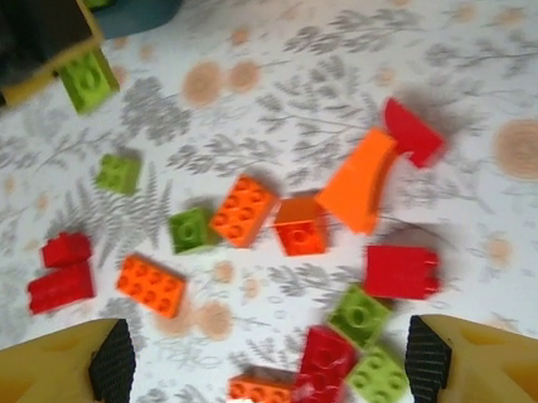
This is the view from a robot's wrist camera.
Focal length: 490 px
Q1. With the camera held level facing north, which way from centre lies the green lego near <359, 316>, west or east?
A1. east

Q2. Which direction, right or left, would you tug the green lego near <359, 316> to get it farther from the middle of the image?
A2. right

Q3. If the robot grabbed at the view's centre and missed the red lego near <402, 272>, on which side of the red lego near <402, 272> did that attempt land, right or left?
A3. left

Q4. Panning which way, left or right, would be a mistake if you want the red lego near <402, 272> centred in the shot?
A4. left

